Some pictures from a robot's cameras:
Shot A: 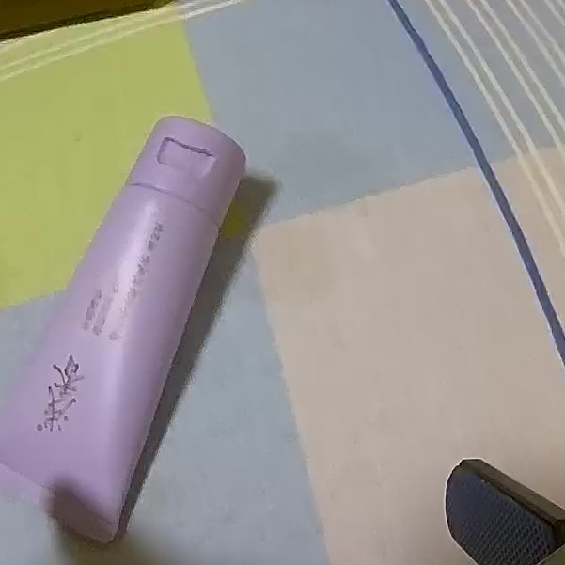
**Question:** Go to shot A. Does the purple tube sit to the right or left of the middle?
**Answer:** left

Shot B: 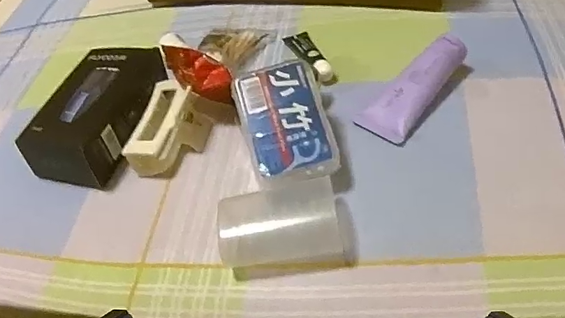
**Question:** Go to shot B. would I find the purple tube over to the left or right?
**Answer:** right

